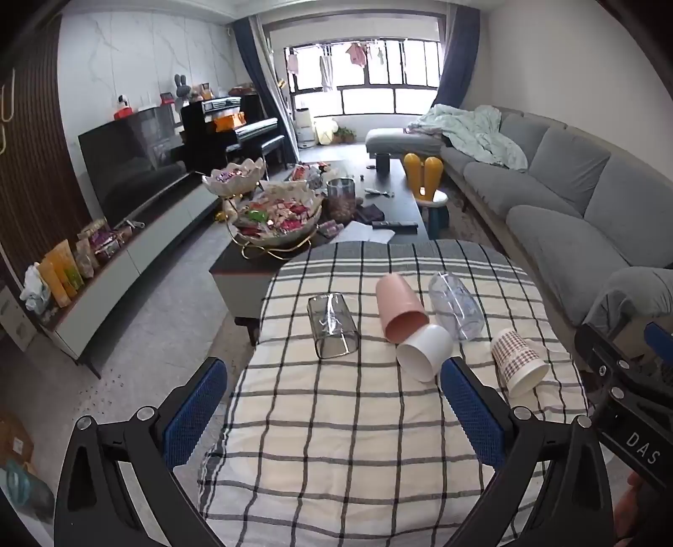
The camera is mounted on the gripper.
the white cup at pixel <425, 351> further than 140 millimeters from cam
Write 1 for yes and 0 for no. 1
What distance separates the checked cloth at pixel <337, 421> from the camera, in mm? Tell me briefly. Depth: 316 millimeters.
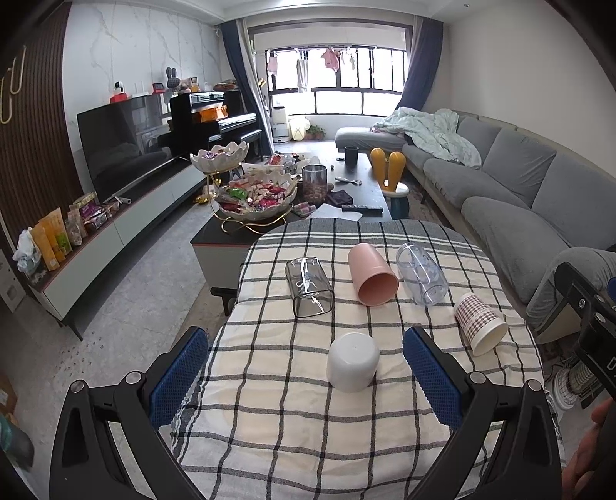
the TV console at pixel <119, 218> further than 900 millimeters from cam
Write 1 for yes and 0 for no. 1
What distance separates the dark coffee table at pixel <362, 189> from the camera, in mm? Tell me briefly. Depth: 1045 millimeters.
